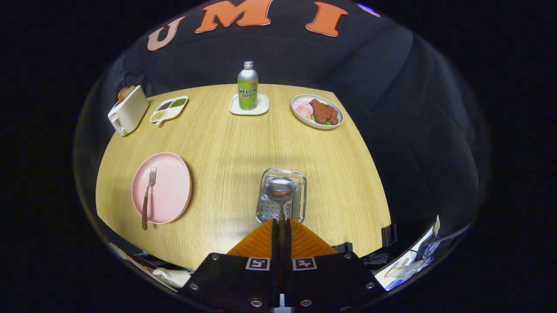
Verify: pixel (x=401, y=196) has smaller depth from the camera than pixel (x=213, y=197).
No
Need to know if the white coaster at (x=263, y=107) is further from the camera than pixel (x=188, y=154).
Yes
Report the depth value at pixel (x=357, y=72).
0.538 metres
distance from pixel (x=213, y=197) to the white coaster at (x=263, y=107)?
0.364 metres
